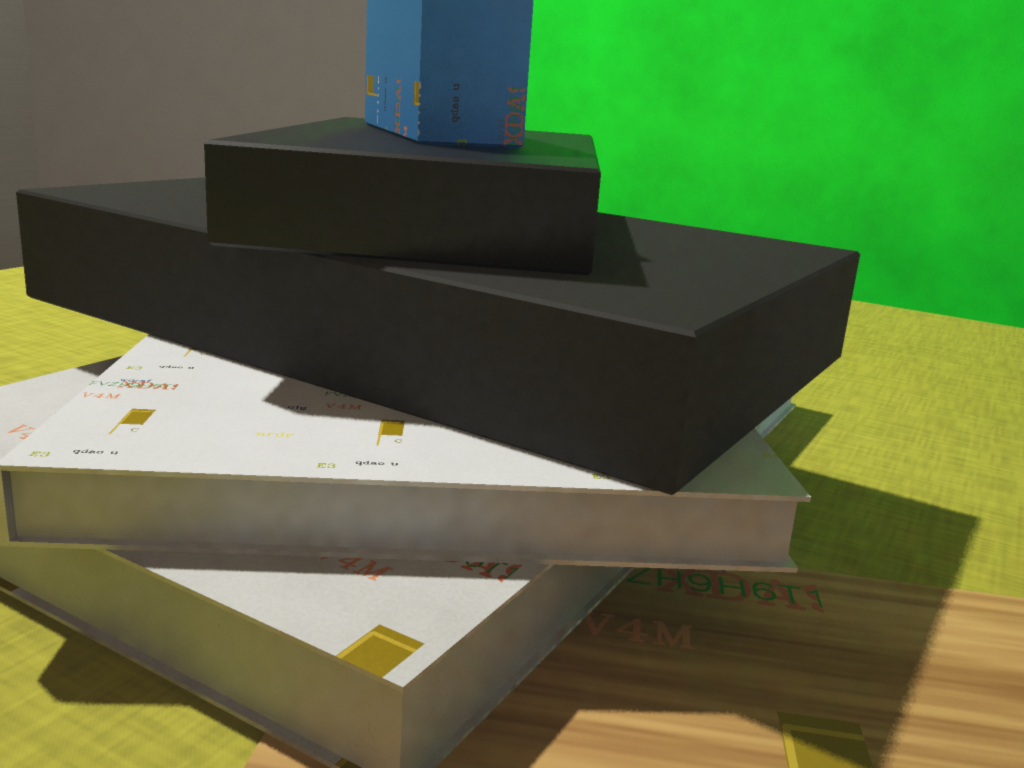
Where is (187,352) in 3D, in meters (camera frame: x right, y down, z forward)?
(-0.079, -0.008, 0.227)

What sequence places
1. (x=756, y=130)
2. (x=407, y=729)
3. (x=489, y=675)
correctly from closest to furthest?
(x=407, y=729) < (x=489, y=675) < (x=756, y=130)

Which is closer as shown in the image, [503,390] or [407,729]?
[407,729]

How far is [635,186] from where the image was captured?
733 mm

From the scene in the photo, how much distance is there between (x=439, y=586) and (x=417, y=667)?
0.024 m

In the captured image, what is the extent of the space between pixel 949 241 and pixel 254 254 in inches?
22.01

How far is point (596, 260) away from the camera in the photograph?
0.212m

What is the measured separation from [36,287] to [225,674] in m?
0.152

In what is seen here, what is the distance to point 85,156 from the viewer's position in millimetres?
3568

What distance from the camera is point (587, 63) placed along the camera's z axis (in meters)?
0.727

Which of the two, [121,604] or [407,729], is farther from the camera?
[121,604]

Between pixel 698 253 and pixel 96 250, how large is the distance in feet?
0.508

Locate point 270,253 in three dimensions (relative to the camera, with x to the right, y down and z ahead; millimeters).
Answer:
(-54, -29, 207)

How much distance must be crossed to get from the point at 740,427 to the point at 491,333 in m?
0.056

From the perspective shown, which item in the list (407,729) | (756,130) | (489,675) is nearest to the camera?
(407,729)

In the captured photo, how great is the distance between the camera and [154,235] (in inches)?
8.94

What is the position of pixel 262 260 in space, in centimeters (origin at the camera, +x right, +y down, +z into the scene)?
(-5.6, -2.8, 20.9)

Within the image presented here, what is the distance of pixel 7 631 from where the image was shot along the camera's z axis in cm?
17.8

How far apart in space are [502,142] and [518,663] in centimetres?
12.1

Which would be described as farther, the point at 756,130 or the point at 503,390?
the point at 756,130

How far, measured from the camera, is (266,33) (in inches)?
129.47

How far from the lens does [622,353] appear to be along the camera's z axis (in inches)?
6.48

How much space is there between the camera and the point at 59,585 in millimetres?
181
